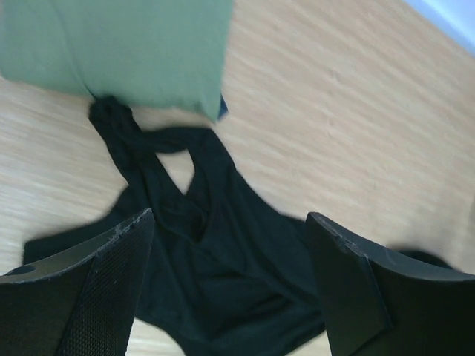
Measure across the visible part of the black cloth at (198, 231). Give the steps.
Actual span ~ 20.5 cm
Edges: (148, 322), (235, 167)
Span in the image = sqrt((235 - 148)**2 + (322 - 167)**2) = 178 px
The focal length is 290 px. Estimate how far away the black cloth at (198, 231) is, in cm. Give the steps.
Depth = focal length * actual span / span in the image = 290 * 20.5 / 178 = 33.4 cm
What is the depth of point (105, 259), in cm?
8.8
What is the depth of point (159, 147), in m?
0.316
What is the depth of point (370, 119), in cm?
43.3
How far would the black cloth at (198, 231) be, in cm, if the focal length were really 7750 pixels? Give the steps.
Depth = focal length * actual span / span in the image = 7750 * 20.5 / 178 = 892.6 cm
